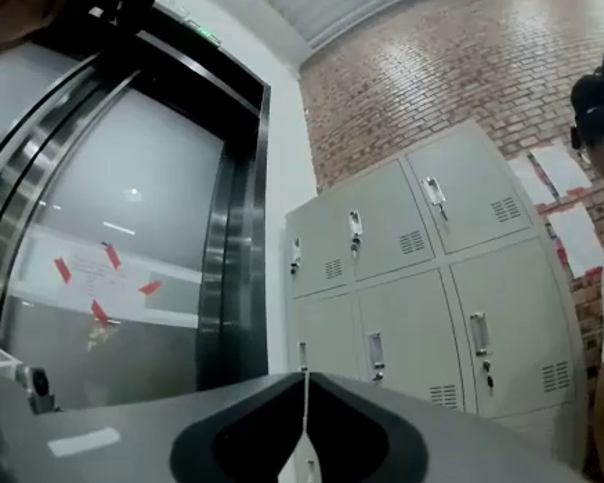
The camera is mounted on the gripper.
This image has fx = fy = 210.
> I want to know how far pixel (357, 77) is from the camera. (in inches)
The camera is 69 inches from pixel (357, 77).
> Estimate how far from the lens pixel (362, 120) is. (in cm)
150 centimetres.
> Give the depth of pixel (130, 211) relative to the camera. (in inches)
About 27 inches from the camera.
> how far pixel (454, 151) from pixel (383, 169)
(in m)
Looks like 0.25 metres.
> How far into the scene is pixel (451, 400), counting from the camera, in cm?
Around 35 centimetres.
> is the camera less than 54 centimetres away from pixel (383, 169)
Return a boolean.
False
